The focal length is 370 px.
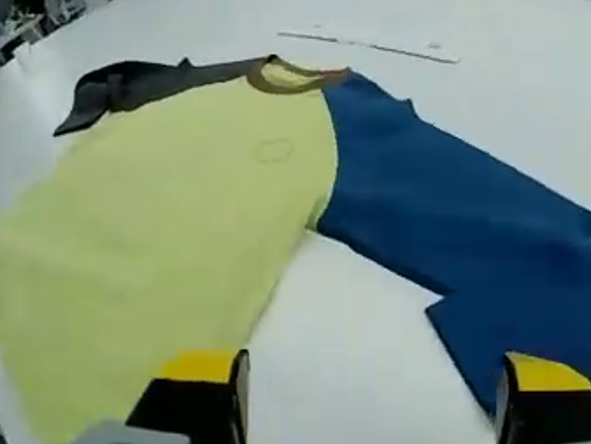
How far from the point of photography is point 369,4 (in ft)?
1.949

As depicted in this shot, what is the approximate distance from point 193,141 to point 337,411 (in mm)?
276

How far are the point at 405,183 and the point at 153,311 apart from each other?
0.195 m

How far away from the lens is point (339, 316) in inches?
7.98

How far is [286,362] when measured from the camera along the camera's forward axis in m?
0.190

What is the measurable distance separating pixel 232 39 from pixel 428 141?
420 mm

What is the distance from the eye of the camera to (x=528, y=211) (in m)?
0.215

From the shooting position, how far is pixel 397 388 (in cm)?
16.8

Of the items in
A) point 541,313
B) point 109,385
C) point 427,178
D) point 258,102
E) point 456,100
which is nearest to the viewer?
point 541,313

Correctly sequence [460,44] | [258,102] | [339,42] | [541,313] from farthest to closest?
[339,42] > [460,44] > [258,102] > [541,313]

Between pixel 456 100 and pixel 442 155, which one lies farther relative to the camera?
pixel 456 100

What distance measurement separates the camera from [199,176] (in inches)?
12.16

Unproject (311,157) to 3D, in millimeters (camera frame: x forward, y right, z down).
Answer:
(295, 12, -52)

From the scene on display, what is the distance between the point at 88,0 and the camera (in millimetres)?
4218

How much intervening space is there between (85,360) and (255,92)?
0.318 metres

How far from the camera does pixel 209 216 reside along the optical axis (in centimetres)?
27.3

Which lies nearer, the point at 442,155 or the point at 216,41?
the point at 442,155

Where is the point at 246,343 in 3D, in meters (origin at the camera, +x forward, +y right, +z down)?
(0.201, -0.029, 0.068)

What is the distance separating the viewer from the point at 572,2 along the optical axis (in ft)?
1.803

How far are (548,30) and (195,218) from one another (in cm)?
58.8

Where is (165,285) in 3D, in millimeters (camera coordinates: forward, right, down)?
(238, -88, 43)

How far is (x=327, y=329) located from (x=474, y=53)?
0.399 meters

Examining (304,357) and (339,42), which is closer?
(304,357)
